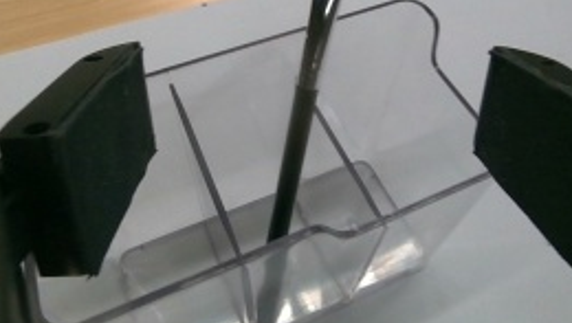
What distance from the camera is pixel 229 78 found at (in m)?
0.149

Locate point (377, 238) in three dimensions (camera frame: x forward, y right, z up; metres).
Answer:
(0.136, 0.026, -0.021)

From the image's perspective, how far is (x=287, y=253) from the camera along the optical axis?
112mm

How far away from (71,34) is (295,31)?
0.228 m

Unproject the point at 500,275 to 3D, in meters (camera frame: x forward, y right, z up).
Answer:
(0.210, 0.093, -0.049)

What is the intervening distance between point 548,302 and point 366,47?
13.6 centimetres

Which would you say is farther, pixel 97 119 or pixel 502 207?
pixel 502 207

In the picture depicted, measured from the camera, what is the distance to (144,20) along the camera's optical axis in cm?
28.8

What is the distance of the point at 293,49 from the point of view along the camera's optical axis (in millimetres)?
149

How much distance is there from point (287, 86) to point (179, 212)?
8.6cm

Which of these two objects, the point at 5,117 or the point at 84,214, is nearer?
the point at 84,214

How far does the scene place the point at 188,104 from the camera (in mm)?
152

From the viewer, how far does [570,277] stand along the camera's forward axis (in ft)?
0.690

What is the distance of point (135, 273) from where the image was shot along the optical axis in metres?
0.204

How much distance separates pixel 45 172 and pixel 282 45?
88mm

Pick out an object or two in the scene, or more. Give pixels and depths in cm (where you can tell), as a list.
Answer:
- clear plastic organizer (392,130)
- makeup brush (306,106): 14.8 cm

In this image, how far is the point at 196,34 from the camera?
0.283 m
